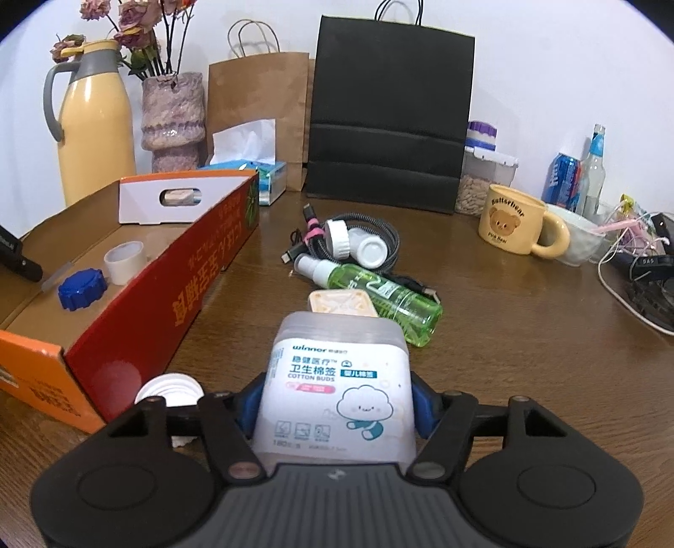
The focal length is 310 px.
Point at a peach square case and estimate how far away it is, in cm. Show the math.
Location: (341, 303)
Endpoints: (308, 298), (373, 304)
Size in the image = √((373 - 308)² + (304 - 298)²) = 65 px
True size ≈ 4.2 cm
Depth = focal length · true size / size in the image = 310 · 4.2 / 65 = 20.0 cm
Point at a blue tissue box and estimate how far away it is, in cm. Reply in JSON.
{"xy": [269, 179], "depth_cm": 43.8}
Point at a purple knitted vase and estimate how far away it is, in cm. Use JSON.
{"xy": [172, 118], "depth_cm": 44.0}
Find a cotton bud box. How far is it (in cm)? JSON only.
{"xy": [337, 379], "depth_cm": 10.6}
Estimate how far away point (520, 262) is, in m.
0.369
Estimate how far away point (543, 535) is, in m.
0.032
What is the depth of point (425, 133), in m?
0.438
